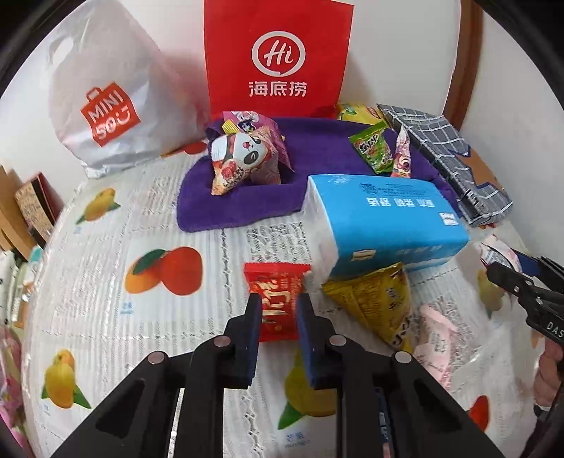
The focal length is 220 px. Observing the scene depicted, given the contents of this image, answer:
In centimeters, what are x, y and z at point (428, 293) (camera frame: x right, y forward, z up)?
(15.1, 17.6, -4.9)

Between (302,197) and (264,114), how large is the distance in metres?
0.216

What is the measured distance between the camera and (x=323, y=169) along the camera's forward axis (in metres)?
0.285

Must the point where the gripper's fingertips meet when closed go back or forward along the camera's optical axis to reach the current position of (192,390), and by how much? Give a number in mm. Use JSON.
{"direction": "back", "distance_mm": 80}

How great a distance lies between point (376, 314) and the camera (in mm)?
137

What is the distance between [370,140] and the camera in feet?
0.940

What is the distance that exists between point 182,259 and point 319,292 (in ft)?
0.423

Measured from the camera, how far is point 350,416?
0.043 metres

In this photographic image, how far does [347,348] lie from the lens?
0.072m

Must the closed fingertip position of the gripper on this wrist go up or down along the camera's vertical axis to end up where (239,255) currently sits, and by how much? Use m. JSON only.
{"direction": "up", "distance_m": 0.024}

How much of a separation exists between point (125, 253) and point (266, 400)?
195mm

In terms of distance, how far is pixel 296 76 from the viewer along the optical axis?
27.4 cm

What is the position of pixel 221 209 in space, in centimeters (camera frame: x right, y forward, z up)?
(-5.4, 20.0, 3.4)

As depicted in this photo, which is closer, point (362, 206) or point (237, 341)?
point (237, 341)

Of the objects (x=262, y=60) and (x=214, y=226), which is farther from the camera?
(x=262, y=60)

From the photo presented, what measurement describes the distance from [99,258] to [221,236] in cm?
14.9

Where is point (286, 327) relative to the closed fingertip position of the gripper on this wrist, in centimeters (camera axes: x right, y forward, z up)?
(0.5, 0.3, -1.9)

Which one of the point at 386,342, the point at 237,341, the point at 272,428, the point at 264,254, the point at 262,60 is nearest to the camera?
the point at 237,341

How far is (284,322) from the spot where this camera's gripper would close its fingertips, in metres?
0.016

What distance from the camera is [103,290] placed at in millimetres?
161

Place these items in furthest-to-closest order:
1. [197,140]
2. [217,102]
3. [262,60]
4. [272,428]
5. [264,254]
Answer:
[197,140]
[217,102]
[262,60]
[264,254]
[272,428]

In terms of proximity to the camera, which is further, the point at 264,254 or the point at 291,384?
the point at 264,254

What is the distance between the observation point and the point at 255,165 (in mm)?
193

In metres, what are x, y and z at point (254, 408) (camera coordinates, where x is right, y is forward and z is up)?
(-0.016, 0.117, -0.112)

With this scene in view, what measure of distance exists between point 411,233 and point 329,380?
13.2cm

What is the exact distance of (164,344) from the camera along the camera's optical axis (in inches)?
5.53

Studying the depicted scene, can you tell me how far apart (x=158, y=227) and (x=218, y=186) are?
0.297 ft
